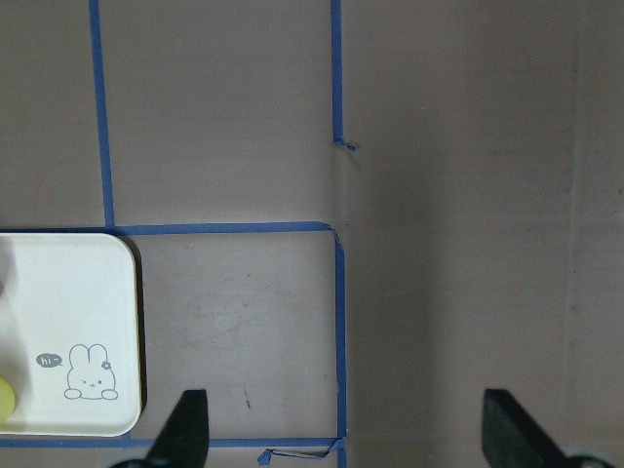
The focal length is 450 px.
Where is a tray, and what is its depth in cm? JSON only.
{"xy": [58, 292], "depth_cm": 48.1}
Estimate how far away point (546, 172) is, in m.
0.459
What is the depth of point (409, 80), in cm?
45.1
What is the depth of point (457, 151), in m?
0.458
